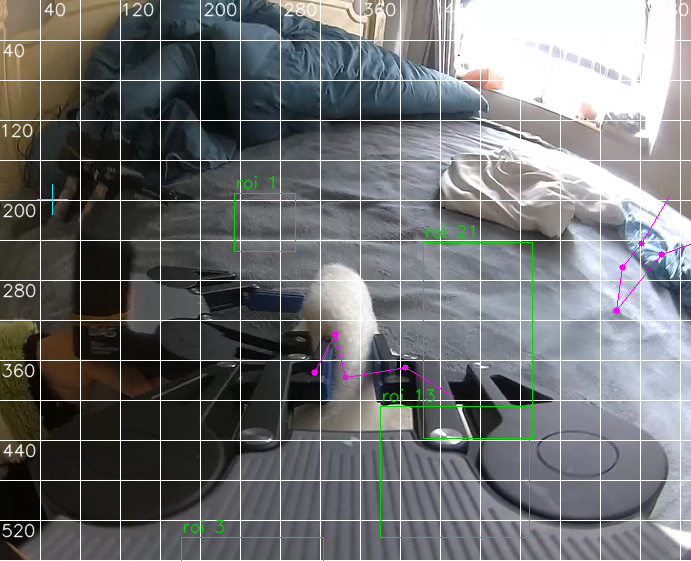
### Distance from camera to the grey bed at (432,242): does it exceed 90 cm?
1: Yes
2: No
2

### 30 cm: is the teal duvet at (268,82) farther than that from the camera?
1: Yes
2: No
1

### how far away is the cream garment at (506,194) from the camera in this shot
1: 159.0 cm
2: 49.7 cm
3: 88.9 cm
2

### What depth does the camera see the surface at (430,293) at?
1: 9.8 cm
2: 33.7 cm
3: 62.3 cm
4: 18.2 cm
2

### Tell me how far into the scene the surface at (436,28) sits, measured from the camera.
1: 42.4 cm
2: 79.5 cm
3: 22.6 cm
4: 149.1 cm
4

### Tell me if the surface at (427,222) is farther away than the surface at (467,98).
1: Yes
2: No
2

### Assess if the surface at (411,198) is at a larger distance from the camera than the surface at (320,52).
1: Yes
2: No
2

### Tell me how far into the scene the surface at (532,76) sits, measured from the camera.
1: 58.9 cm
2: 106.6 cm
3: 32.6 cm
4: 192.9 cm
4

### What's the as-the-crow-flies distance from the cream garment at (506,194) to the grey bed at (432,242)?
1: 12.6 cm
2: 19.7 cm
2

